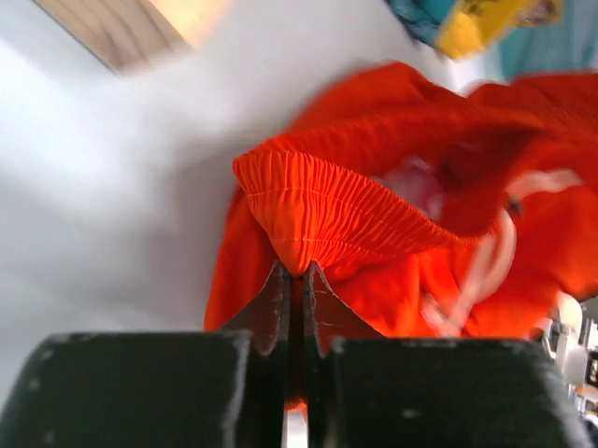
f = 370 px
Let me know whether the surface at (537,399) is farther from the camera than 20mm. yes
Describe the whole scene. A black gripper is pinching the gathered edge of a bright red-orange garment with a pale cord. The garment lies over a plain, light-coloured surface. Around the edges are a blurry tan wooden-looking object and some yellow and teal items.
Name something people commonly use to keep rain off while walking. An umbrella
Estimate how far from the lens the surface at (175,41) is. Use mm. 108mm
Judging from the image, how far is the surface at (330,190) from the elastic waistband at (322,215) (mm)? 10mm
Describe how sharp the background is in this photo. Blurry and out of focus
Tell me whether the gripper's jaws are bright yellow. No, the gripper's jaws are black.
